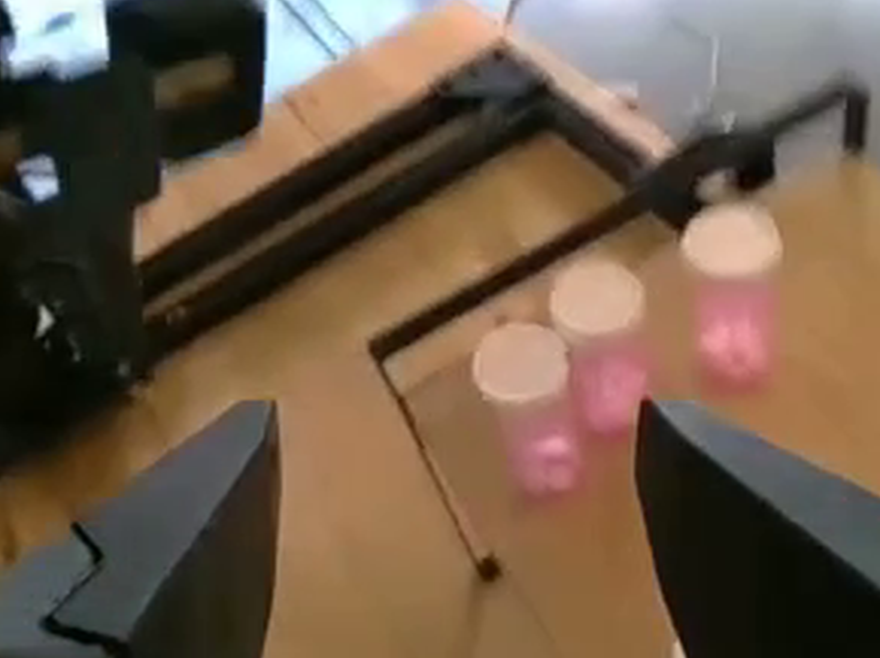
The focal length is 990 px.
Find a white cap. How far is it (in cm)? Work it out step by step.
Pixel: (729, 247)
Edges: (681, 241), (778, 241)
Size in pixels = 778 − 681 = 97 px
True size ≈ 2.7 cm
Distance = focal length × true size ÷ size in pixels = 990 × 2.7 ÷ 97 = 27.6 cm
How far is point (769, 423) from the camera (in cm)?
30.3
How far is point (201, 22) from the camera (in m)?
0.28
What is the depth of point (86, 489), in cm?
54.9
